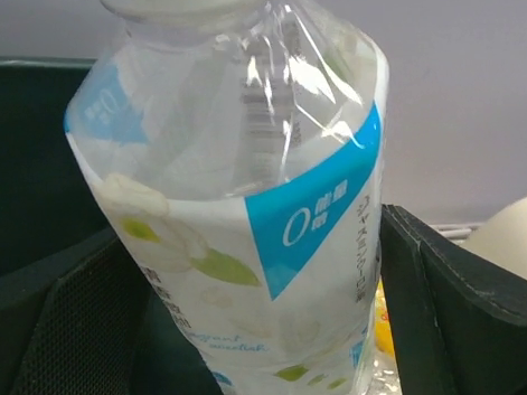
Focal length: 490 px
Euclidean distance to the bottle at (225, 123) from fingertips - 7 cm
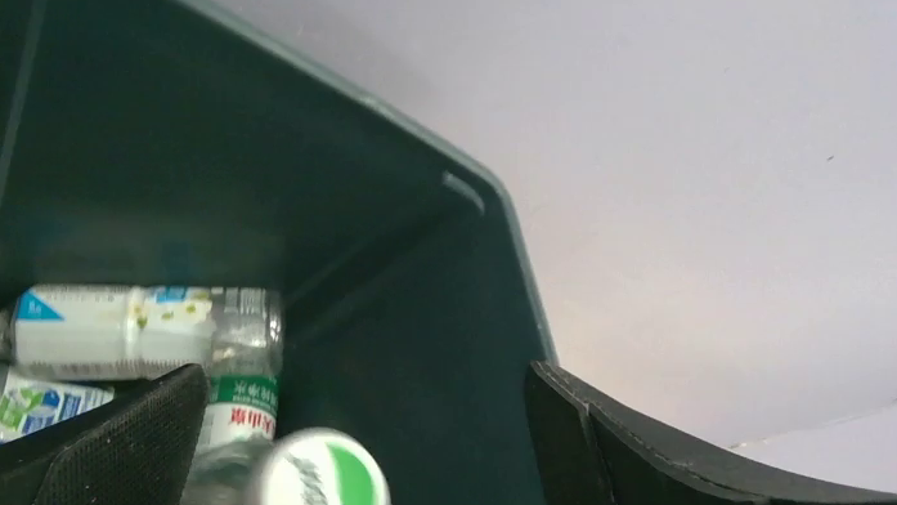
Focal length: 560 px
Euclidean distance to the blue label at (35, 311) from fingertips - 30 cm
